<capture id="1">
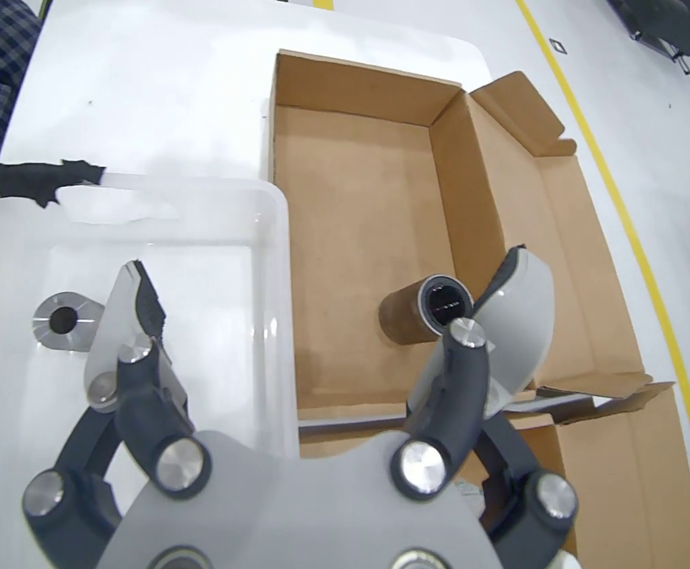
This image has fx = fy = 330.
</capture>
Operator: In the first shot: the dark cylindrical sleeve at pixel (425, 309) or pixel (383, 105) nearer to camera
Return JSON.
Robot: {"value": "dark cylindrical sleeve at pixel (425, 309)"}
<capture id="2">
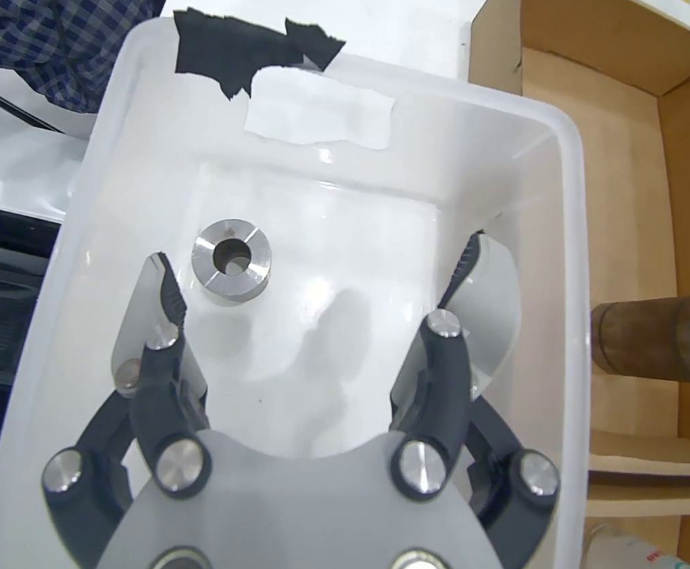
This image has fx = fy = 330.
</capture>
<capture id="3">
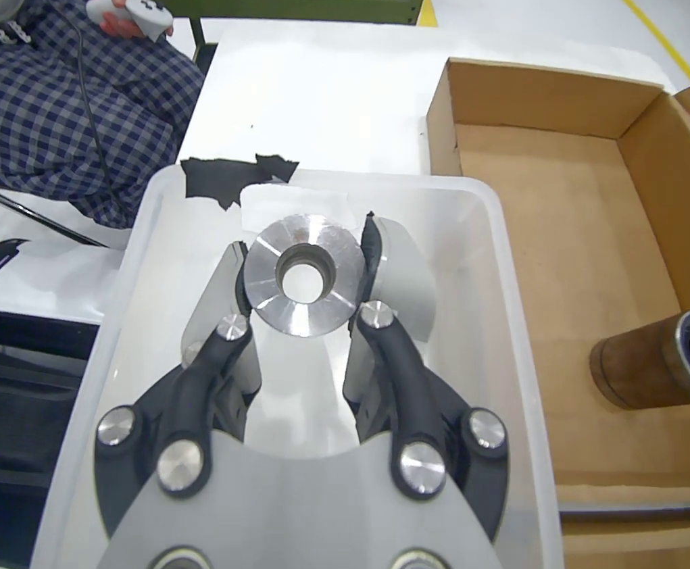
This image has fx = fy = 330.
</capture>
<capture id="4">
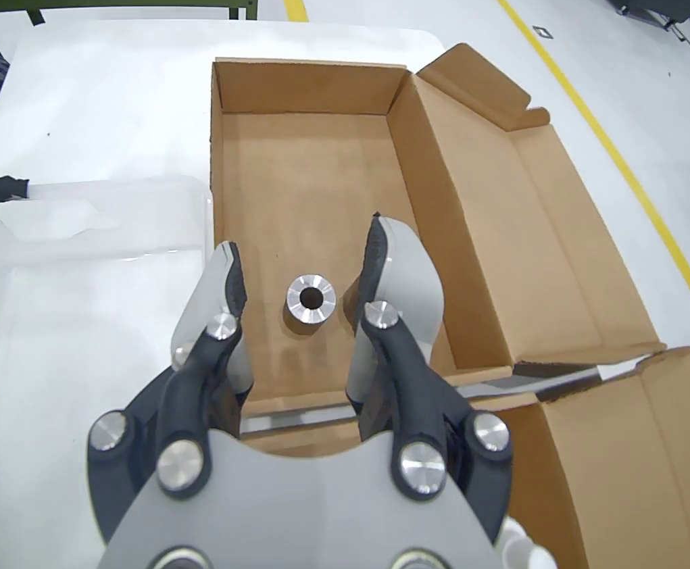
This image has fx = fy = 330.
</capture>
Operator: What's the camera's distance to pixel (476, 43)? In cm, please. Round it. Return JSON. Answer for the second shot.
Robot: {"value_cm": 25}
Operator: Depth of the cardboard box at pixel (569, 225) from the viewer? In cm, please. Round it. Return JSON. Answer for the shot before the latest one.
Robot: {"value_cm": 29}
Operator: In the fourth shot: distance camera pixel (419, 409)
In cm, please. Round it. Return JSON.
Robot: {"value_cm": 7}
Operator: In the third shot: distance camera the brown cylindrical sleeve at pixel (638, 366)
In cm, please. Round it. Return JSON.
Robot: {"value_cm": 21}
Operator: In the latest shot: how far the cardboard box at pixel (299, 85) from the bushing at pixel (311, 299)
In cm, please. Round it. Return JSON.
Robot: {"value_cm": 24}
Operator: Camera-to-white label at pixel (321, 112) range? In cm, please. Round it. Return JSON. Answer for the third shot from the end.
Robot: {"value_cm": 15}
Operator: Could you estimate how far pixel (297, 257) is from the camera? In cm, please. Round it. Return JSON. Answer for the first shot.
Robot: {"value_cm": 31}
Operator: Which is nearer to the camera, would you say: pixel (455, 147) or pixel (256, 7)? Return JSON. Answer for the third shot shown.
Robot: {"value": "pixel (455, 147)"}
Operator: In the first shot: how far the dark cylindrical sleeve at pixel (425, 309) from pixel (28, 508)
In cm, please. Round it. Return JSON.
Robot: {"value_cm": 24}
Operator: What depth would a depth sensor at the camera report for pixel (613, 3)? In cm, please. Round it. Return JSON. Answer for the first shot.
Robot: {"value_cm": 255}
